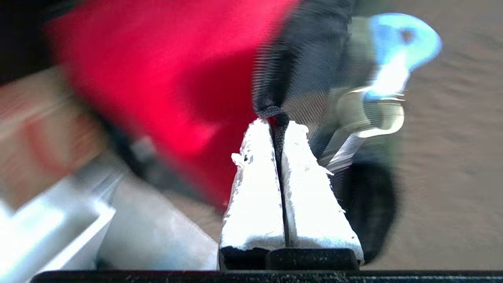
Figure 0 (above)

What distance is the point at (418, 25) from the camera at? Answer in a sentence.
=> I'd estimate 0.239 m.
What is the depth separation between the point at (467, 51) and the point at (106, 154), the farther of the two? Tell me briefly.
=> By about 0.501 m.
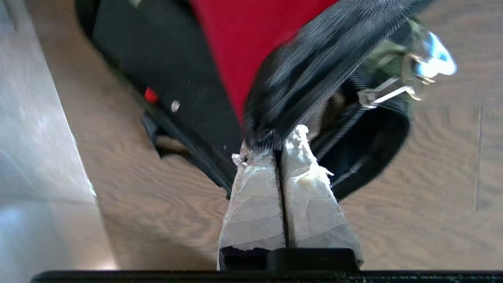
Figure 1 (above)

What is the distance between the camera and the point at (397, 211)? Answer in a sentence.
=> That's 0.339 m.
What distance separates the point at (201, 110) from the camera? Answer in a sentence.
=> It's 0.246 m away.
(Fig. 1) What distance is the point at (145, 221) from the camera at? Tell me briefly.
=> Around 0.570 m.
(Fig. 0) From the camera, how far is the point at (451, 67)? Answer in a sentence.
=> Its depth is about 0.245 m.
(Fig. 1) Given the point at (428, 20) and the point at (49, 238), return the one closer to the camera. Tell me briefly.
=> The point at (428, 20).
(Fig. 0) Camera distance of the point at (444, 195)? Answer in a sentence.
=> It's about 0.323 m away.
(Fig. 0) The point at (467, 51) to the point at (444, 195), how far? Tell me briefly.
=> About 0.184 m apart.
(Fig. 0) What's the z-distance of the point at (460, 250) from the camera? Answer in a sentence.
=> It's about 0.361 m away.
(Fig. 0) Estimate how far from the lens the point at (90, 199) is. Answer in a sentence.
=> The depth is 0.637 m.
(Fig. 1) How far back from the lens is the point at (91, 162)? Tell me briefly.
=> Roughly 0.593 m.
